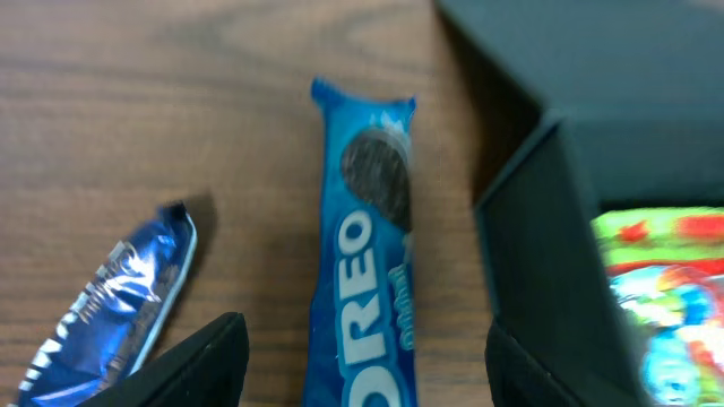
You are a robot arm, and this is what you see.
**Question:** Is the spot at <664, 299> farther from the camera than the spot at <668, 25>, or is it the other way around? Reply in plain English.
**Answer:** Depth comparison of the spot at <664, 299> and the spot at <668, 25>: the farther is the spot at <668, 25>.

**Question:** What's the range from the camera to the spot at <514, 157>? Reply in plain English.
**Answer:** As far as I can tell, the spot at <514, 157> is 15.2 cm from the camera.

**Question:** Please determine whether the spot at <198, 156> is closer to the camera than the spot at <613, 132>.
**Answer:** Nope

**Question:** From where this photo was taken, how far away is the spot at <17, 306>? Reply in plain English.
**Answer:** From the viewpoint of this photo, the spot at <17, 306> is 16.2 cm away.

